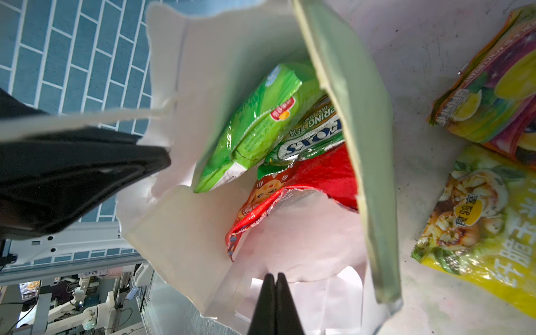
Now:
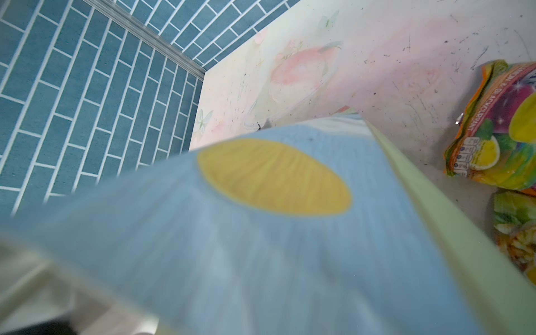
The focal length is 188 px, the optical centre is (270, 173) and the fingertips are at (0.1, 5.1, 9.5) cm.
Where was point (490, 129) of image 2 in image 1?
[482, 83]
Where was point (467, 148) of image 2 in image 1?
[454, 100]
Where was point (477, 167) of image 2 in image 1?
[455, 118]
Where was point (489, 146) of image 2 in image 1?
[473, 99]
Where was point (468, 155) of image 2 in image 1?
[453, 107]
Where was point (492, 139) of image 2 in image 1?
[479, 93]
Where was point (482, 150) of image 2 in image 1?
[466, 103]
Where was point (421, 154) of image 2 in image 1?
[418, 102]
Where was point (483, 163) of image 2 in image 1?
[461, 115]
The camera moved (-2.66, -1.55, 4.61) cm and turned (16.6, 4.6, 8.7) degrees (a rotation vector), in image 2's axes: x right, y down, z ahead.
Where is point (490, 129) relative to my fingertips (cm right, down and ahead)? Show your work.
Same point in image 1: (482, 83)
Lens distortion: small
Corrected for the turn = (482, 83) rotated by (-16.6, -4.6, -8.7) degrees = (423, 123)
Shift in x = 423 - 490 = -67 px
Pixels from centre = 423 - 270 = 153 px
Depth = (focal length * move right - pixels from centre * move ahead) / shift = (188 * (-2.66) - 153 * 4.61) / (-67) = (-500.08 - 705.33) / (-67) = -1205.41 / (-67) = 18.0 cm
Right of the camera: about 21.2 cm
Down from the camera: about -3.9 cm
Offset = (right, down, depth) - fingertips = (21.2, -3.9, 18.0) - (0.1, 5.1, 9.5) = (21.1, -9.0, 8.5) cm
If I closed now, would that point be between the fingertips? no
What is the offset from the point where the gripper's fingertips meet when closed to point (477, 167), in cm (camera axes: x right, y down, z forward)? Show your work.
Same point in image 1: (455, 118)
Lens distortion: small
Corrected for the turn = (455, 118) rotated by (-16.6, -4.6, -8.7) degrees = (413, 153)
Shift in x = 413 - 477 = -64 px
Pixels from centre = 413 - 270 = 143 px
Depth = (focal length * move right - pixels from centre * move ahead) / shift = (188 * (-2.66) - 143 * 4.61) / (-64) = (-500.08 - 659.23) / (-64) = -1159.31 / (-64) = 18.1 cm
Right of the camera = (x - centre x) * depth / focal length = (477 - 270) * 18.1 / 188 = 19.9 cm
Down from the camera = (y - centre y) * depth / focal length = (167 - 173) * 18.1 / 188 = -0.6 cm
Offset = (right, down, depth) - fingertips = (19.9, -0.6, 18.1) - (0.1, 5.1, 9.5) = (19.8, -5.7, 8.6) cm
If I closed now, would that point be between the fingertips? no
